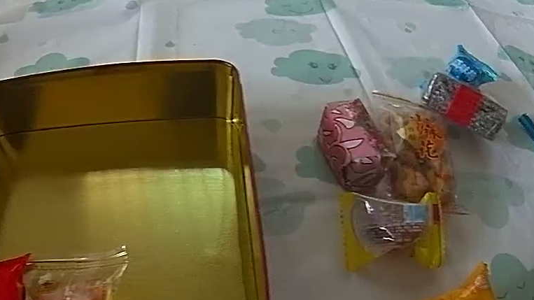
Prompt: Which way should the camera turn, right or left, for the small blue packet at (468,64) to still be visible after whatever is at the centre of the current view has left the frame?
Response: right

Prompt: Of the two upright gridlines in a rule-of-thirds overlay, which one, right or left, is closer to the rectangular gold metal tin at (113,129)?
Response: left

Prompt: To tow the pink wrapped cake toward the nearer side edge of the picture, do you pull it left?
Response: no

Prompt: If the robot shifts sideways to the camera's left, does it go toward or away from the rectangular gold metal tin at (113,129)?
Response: toward

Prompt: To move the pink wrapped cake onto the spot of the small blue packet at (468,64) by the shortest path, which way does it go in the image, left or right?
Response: right

